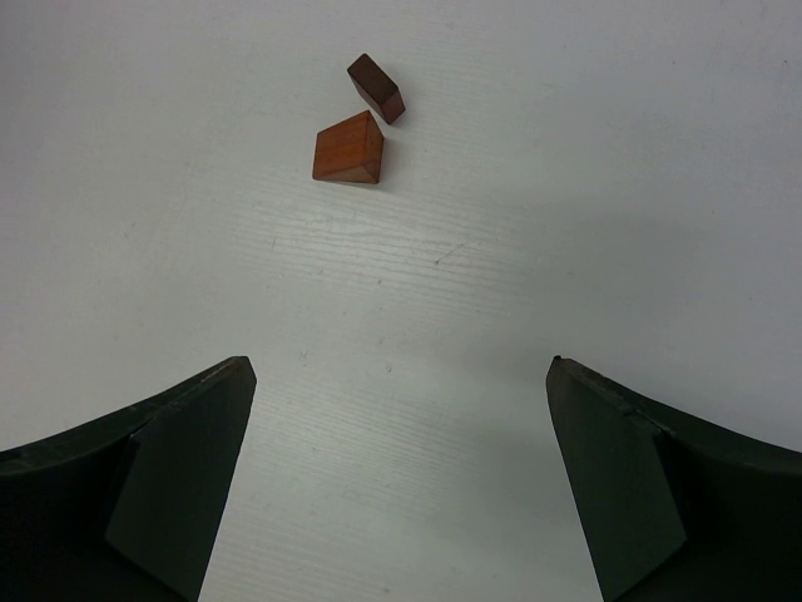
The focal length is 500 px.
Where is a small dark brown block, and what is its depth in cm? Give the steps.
Pixel: (377, 88)
Edges: (353, 62), (400, 114)
Apparent size = sqrt((400 - 353)^2 + (114 - 62)^2) = 70 px
True size ≈ 3.9 cm
Depth = focal length * true size / apparent size = 500 * 3.9 / 70 = 27.9 cm
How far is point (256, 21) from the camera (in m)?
0.311
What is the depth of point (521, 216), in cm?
28.1
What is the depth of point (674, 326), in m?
0.266
